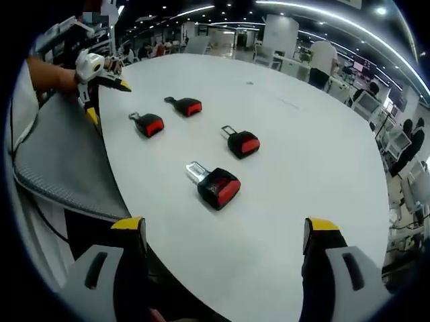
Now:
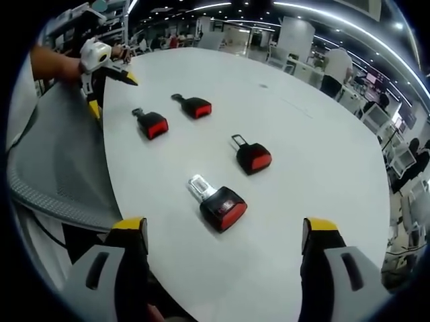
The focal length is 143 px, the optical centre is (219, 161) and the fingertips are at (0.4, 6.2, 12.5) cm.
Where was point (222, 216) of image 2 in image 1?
[218, 191]
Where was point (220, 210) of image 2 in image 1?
[215, 187]
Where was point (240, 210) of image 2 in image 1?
[235, 186]
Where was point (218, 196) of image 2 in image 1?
[213, 175]
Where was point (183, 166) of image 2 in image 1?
[180, 156]
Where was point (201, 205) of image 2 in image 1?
[199, 186]
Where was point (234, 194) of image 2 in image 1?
[227, 173]
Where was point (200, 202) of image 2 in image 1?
[197, 184]
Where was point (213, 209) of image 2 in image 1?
[209, 186]
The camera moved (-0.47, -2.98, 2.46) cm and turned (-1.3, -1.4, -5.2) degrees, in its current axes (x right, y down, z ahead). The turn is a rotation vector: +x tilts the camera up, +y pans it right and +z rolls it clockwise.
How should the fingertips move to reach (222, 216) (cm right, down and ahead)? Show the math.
Match in image 1: (218, 191)
Lens distortion: small
Corrected for the turn = (218, 191) rotated by (1.3, 1.4, 5.2) degrees = (219, 188)
Shift in y = 188 - 216 = -28 px
Pixels from centre = 188 - 161 = 27 px
Depth = (focal length * move down - pixels from centre * move ahead) / shift = (143 * (-2.98) - 27 * 2.46) / (-28) = (-426.14 - 66.42) / (-28) = -492.56 / (-28) = 17.6 cm
Right of the camera ≈ 0.4 cm
Down from the camera ≈ 7.1 cm
Offset = (right, down, depth) - fingertips = (0.4, 7.1, 17.6) - (0.4, 6.2, 12.5) = (0.0, 0.9, 5.1) cm
Between the fingers? no
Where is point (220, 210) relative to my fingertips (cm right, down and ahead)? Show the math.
Match in image 1: (215, 187)
Lens distortion: too large to triangulate
Depth ≈ 17.2 cm
Right of the camera ≈ 0.1 cm
Down from the camera ≈ 6.2 cm
Offset = (right, down, depth) - fingertips = (0.1, 6.2, 17.2) - (0.4, 6.2, 12.5) = (-0.3, 0.0, 4.7) cm
Between the fingers? no
